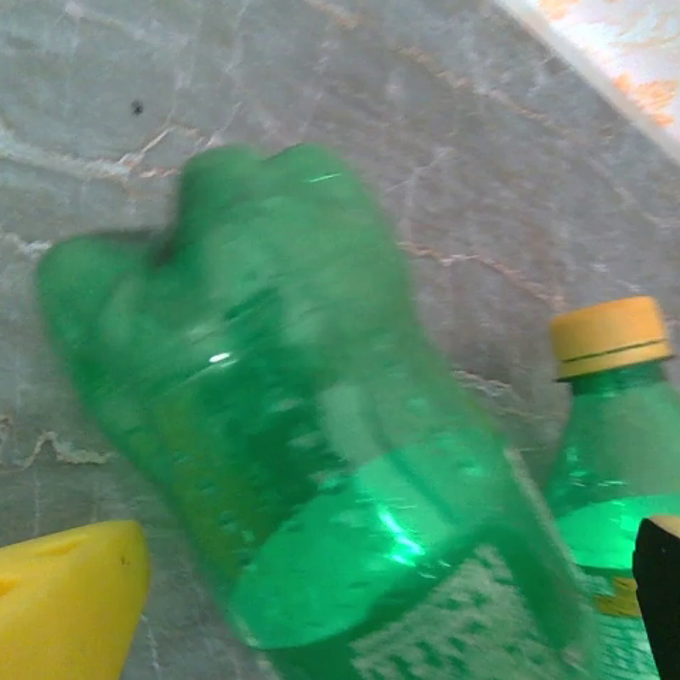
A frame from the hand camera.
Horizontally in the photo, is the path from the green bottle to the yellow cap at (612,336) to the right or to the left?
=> right
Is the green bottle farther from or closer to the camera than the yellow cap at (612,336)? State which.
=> closer
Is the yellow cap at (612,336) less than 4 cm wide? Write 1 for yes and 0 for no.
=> 1
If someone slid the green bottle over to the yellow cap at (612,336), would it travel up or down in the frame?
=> up
